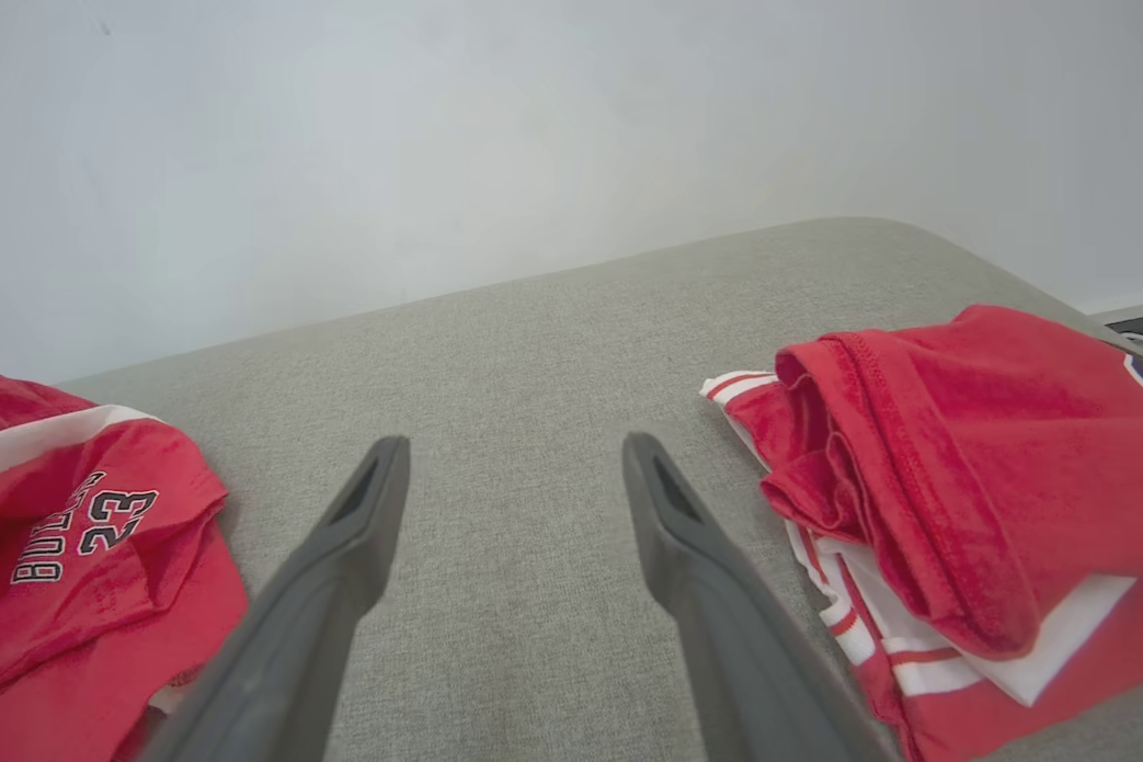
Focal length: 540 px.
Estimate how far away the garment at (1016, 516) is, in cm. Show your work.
Physical size ≈ 12.8 cm
Edge pixels: (938, 327), (1095, 703)
Size in pixels = √((1095 − 938)² + (703 − 327)²) = 407 px
Depth = focal length × physical size ÷ size in pixels = 540 × 12.8 ÷ 407 = 17.0 cm
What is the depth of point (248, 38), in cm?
44.9
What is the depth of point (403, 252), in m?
0.564
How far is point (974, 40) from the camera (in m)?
0.476
